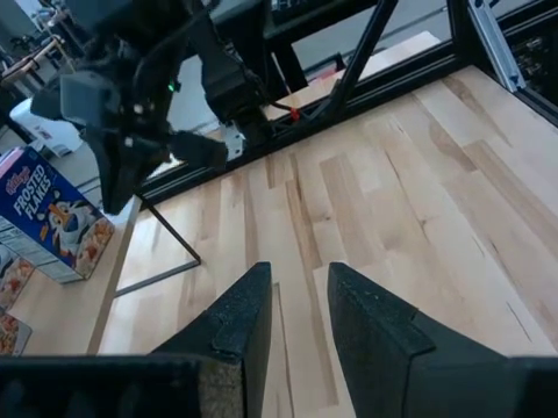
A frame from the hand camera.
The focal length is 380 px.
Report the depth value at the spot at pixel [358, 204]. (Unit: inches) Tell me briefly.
Along the camera's viewing axis, the spot at pixel [358, 204] is 19.4 in out.

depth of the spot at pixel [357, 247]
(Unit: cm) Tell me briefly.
The spot at pixel [357, 247] has a depth from the camera of 44.5 cm.

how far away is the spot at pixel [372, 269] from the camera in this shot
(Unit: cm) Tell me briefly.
Relative to the camera, the spot at pixel [372, 269] sits at a depth of 41.6 cm.

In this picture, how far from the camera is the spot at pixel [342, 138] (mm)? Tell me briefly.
The spot at pixel [342, 138] has a depth from the camera of 607 mm.

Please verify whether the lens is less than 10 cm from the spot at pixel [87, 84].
No.

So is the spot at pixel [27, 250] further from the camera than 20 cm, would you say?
Yes.

